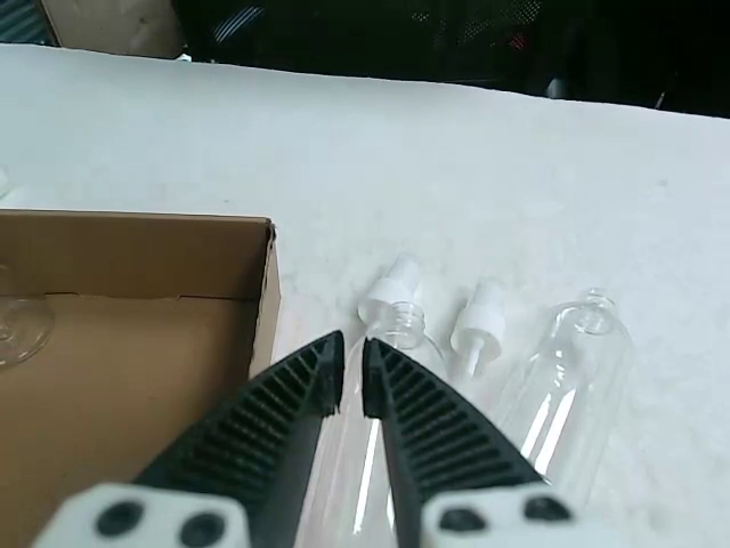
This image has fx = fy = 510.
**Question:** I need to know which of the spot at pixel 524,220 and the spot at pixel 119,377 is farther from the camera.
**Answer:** the spot at pixel 524,220

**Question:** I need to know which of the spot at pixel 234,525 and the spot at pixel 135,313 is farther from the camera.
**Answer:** the spot at pixel 135,313

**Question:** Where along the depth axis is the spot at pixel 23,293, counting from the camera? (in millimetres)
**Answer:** 271 mm

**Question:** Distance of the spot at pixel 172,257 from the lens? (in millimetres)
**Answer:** 256 mm

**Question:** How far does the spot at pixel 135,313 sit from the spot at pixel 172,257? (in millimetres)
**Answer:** 46 mm

